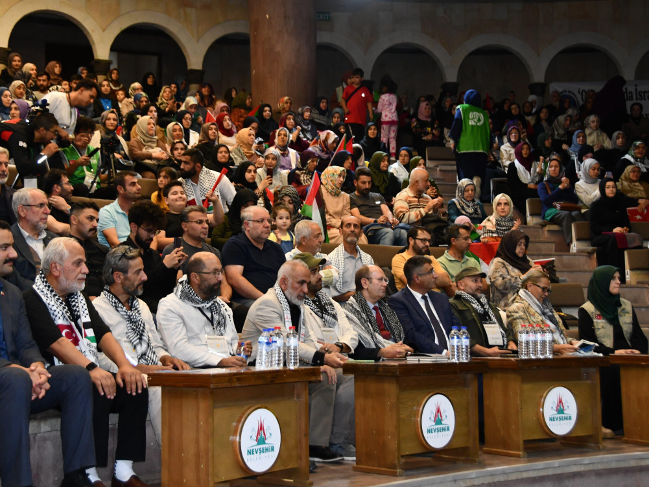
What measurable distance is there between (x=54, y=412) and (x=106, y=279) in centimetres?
68

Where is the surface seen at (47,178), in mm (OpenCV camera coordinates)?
(-1698, -401, 5031)

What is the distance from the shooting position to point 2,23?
11.6m

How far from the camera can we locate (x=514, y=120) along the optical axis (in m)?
12.7

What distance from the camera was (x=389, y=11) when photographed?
581 inches

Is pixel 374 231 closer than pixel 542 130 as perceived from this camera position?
Yes

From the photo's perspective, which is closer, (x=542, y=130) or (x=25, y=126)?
(x=25, y=126)

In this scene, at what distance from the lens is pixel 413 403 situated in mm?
3812

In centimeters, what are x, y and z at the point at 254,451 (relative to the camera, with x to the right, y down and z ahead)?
(-27, 81, 323)

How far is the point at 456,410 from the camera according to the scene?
13.1 feet

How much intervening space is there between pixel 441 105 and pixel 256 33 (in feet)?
10.7

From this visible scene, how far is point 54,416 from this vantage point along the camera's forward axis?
330cm

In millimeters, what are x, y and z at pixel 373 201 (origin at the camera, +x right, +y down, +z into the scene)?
(452, -392, 7707)

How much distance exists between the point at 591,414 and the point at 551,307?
111cm

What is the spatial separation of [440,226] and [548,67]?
1039 centimetres

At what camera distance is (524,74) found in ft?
55.4

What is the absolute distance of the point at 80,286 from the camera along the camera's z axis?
3424 millimetres

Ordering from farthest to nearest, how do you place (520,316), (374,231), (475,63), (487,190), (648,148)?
1. (475,63)
2. (648,148)
3. (487,190)
4. (374,231)
5. (520,316)

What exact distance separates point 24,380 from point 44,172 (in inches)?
109

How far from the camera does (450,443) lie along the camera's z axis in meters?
3.93

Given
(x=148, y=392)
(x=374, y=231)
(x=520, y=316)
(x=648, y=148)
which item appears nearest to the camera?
(x=148, y=392)

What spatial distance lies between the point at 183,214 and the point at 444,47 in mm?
10797

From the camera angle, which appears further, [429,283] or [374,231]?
[374,231]
